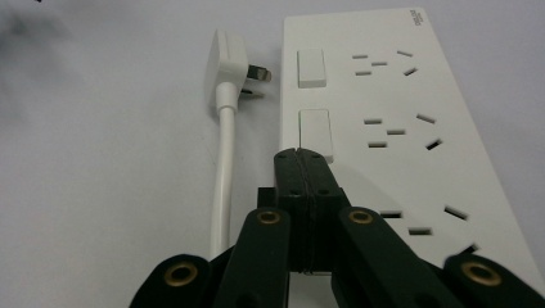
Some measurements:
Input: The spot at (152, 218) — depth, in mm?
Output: That's 141 mm.
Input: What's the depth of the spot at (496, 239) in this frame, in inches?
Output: The spot at (496, 239) sits about 3.8 in away.
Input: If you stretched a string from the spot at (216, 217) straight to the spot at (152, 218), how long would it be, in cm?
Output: 5.1 cm or so.
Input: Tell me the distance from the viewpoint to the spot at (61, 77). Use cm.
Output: 20.9 cm, roughly.
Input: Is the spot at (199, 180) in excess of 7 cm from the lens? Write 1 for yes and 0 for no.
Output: 1
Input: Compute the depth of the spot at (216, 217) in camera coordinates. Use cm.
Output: Approximately 10.9 cm.
